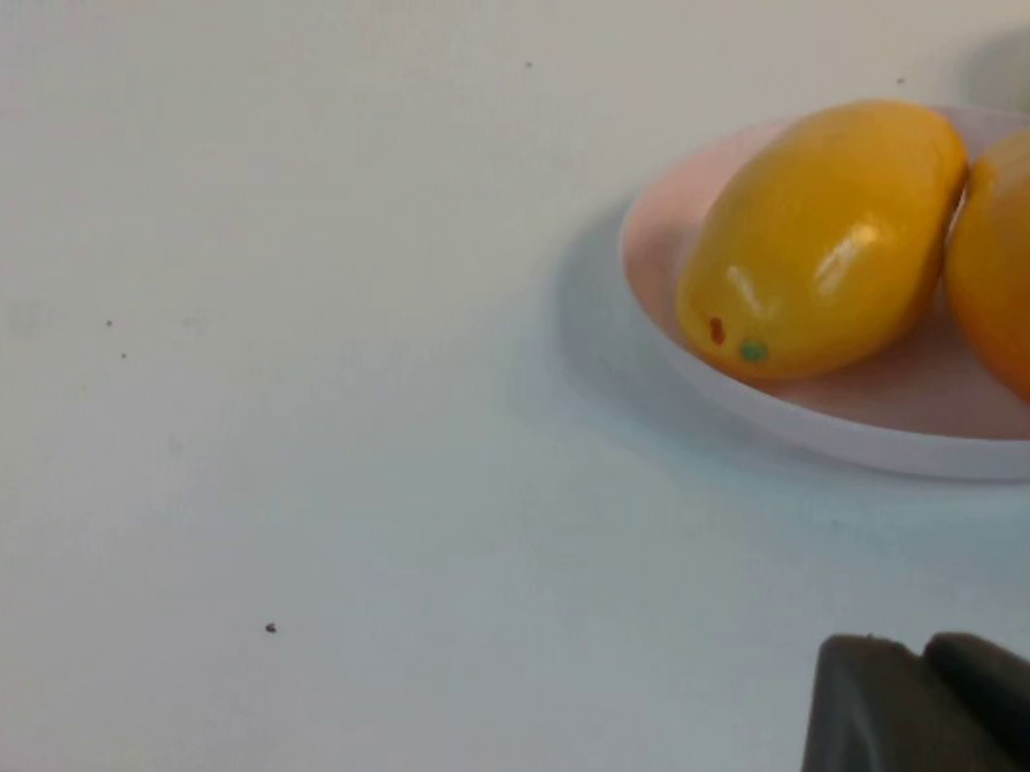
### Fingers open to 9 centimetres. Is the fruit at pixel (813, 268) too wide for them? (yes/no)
No

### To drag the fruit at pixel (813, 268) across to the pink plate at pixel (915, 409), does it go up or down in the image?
down

